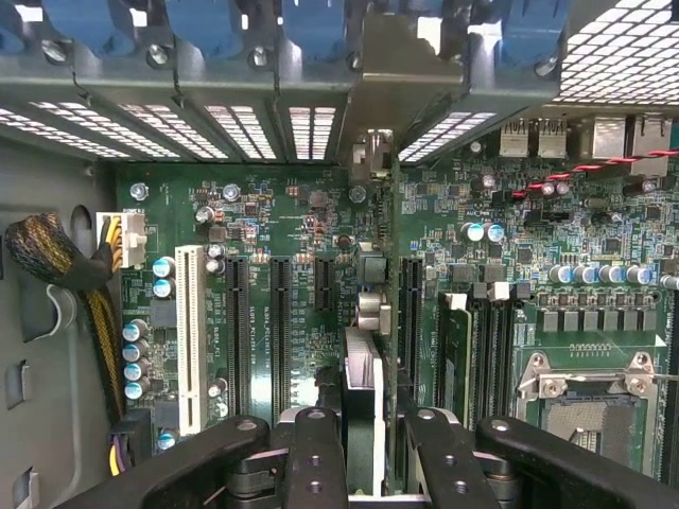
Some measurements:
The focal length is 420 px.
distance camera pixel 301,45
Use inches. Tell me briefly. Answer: In camera coordinates, pixel 301,45 has a depth of 3.2 inches.
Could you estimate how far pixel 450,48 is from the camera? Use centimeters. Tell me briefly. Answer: In camera coordinates, pixel 450,48 has a depth of 8.6 centimeters.
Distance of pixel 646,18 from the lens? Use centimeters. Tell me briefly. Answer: Pixel 646,18 lies at roughly 9.7 centimeters from the camera.
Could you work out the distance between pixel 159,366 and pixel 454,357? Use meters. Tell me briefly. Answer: The straight-line distance between pixel 159,366 and pixel 454,357 is 0.136 meters.
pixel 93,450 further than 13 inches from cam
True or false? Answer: False.
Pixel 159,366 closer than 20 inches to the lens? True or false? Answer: True.
